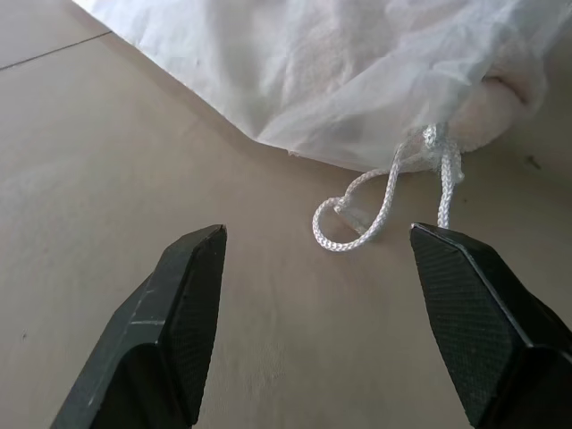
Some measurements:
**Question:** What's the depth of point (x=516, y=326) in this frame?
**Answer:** ~6.0 centimetres

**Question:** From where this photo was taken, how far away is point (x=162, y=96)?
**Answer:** ~19.7 centimetres

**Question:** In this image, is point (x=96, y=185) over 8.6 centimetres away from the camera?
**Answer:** yes

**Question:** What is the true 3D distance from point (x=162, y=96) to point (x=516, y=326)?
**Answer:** ~19.5 centimetres

